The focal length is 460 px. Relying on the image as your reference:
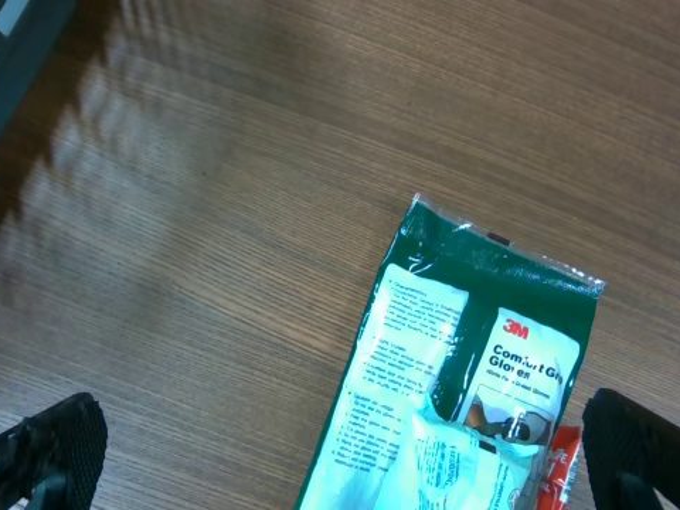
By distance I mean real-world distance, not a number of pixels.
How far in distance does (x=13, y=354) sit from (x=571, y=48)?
0.412 meters

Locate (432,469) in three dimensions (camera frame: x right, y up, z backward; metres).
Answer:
(0.045, -0.105, -0.223)

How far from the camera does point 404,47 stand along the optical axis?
1.034 ft

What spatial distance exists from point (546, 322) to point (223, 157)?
223mm

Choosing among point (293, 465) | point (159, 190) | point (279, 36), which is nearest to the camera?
point (293, 465)

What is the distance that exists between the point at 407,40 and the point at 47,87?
237mm

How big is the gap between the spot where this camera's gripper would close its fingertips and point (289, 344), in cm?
18.3

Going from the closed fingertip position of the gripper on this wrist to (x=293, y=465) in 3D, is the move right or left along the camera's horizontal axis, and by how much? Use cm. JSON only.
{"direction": "left", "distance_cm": 2.7}

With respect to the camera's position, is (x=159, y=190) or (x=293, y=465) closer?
(x=293, y=465)

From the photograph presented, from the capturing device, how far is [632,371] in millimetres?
286

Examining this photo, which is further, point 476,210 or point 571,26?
point 571,26

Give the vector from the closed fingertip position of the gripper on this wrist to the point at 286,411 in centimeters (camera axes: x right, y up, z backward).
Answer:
(-3.1, -5.7, -17.2)

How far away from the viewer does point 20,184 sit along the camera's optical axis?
279 millimetres

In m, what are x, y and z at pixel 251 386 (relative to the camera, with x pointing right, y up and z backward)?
(-0.052, -0.076, -0.268)

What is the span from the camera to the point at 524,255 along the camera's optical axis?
28.8 cm

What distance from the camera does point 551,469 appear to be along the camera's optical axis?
9.79 inches

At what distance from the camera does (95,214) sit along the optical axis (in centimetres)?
27.9

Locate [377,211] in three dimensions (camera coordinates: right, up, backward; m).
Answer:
(0.024, 0.027, -0.293)

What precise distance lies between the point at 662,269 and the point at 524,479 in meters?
0.171

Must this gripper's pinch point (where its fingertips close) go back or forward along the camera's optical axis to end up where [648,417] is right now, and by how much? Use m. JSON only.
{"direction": "back", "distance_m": 0.021}

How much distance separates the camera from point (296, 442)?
265 millimetres

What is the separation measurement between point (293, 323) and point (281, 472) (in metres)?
0.084

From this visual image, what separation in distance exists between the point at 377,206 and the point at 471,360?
0.110 meters

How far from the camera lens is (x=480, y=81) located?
31.5cm

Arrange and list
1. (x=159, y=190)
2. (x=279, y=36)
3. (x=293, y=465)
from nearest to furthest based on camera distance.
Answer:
(x=293, y=465), (x=159, y=190), (x=279, y=36)

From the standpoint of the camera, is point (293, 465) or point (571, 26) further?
point (571, 26)

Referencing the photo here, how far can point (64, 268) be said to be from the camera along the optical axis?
27.2cm
